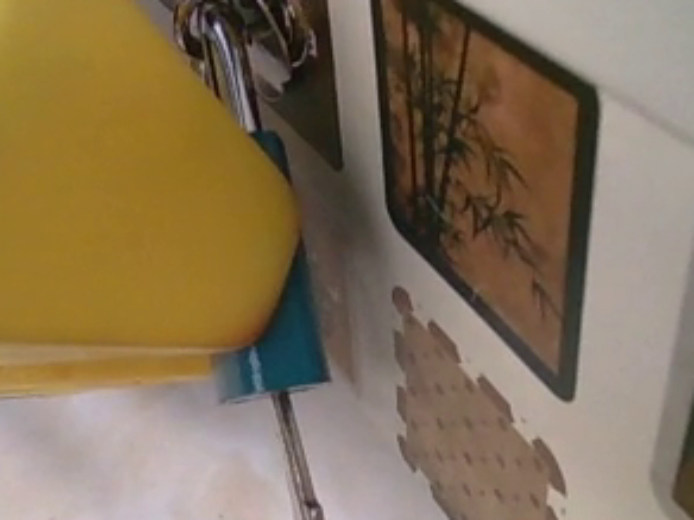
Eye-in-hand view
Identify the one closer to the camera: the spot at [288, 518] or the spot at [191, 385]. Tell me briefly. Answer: The spot at [288, 518] is closer.
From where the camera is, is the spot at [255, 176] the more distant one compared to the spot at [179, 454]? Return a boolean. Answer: False
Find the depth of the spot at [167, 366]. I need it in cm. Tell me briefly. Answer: Close to 10.4 centimetres.
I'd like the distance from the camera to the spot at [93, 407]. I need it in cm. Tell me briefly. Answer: I'd estimate 20.6 centimetres.
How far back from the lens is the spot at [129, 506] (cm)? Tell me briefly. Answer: Approximately 18.5 centimetres.
